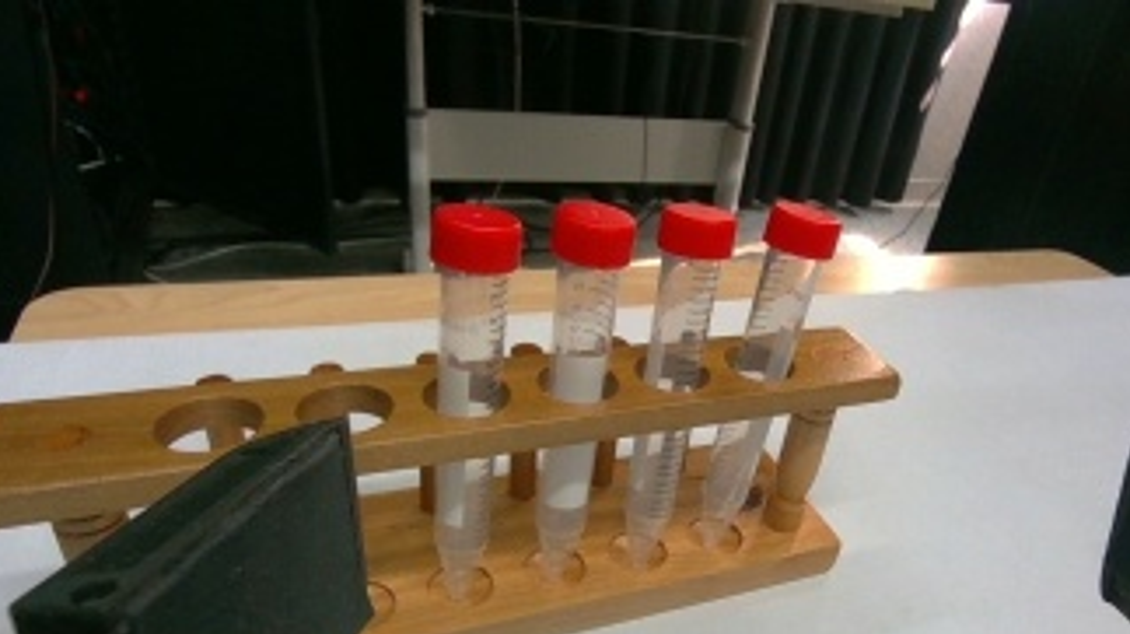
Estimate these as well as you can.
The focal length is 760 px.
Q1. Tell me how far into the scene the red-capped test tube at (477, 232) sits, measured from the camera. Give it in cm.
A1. 17.2 cm.

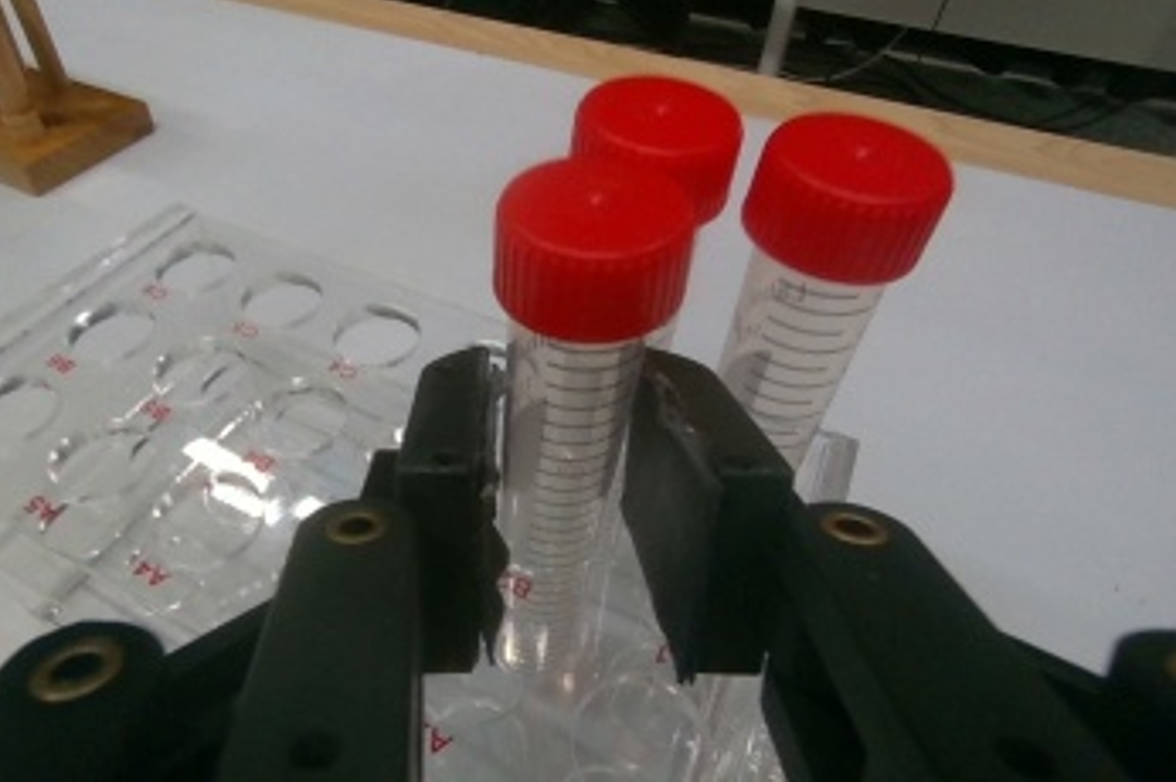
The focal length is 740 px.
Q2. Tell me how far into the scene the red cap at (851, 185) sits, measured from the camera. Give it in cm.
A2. 7.8 cm.

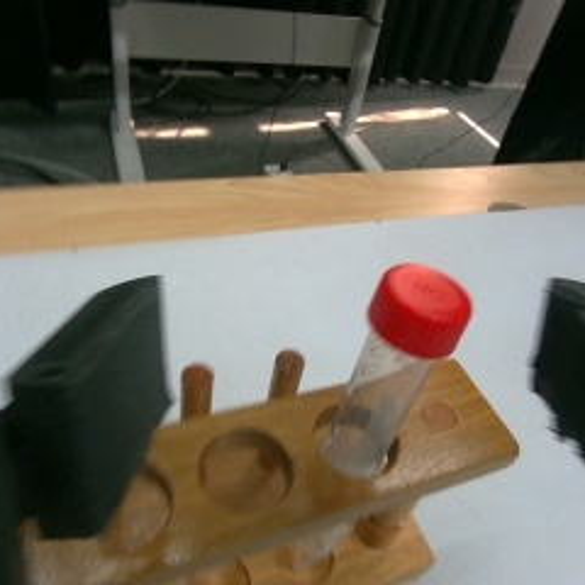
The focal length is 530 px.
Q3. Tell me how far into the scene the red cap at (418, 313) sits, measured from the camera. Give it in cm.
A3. 10.8 cm.

